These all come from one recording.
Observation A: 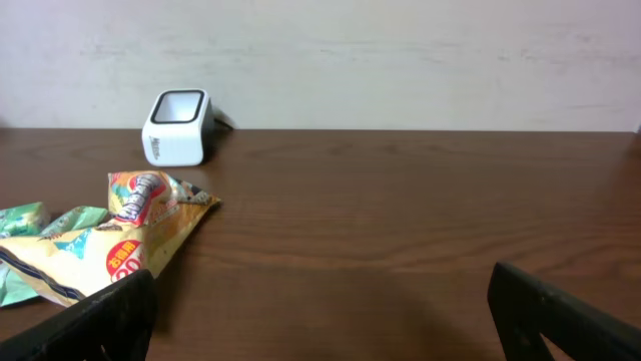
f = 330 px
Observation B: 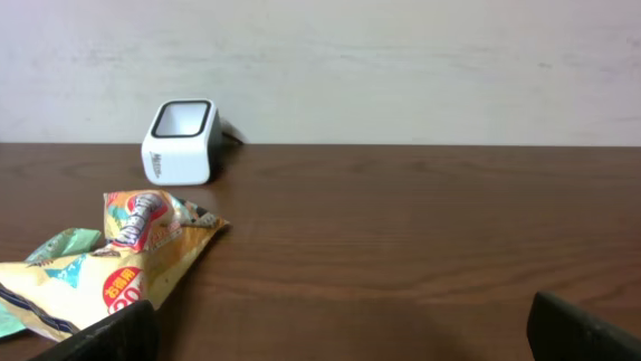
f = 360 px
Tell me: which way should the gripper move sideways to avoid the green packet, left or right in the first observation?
Right
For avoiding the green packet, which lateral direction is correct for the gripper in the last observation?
Right
